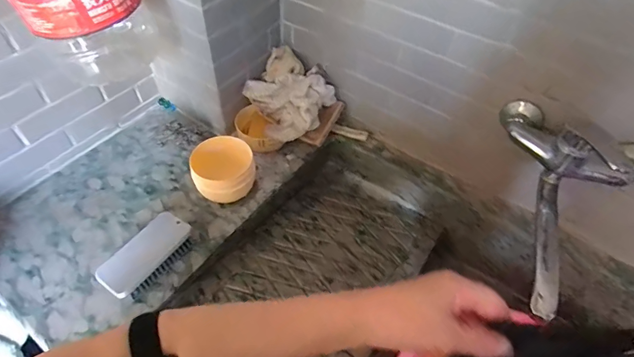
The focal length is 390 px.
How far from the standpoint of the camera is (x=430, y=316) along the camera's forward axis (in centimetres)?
29.9

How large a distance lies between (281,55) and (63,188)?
0.46 meters

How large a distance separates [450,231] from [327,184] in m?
0.28

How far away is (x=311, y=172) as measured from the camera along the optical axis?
2.942 ft

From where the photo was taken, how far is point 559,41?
1.676ft

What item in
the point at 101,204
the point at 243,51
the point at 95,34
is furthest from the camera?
the point at 243,51

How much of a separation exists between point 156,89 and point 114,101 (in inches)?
3.48

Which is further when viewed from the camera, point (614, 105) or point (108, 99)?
point (108, 99)

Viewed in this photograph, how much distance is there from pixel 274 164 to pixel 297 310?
1.576 ft

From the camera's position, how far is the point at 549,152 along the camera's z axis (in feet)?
1.72

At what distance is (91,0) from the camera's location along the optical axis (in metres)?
0.48

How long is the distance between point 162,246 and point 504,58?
1.853 feet

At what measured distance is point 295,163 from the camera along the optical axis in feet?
2.50

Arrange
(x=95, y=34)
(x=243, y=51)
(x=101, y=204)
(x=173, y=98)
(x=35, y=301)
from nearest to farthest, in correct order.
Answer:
(x=95, y=34) < (x=35, y=301) < (x=101, y=204) < (x=243, y=51) < (x=173, y=98)

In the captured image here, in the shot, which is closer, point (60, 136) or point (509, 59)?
point (509, 59)

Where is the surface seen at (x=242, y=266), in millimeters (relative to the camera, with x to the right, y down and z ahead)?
(-127, 149, 665)

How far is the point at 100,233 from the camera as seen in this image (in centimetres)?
62.9

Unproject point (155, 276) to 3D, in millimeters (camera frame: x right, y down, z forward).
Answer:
(-234, 142, 566)

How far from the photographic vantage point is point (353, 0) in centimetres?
64.3

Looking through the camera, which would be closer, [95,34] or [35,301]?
[95,34]

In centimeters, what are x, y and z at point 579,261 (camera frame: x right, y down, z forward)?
(44.4, 14.0, 66.0)

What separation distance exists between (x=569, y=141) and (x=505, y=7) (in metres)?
0.19

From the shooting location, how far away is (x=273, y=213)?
79.4cm
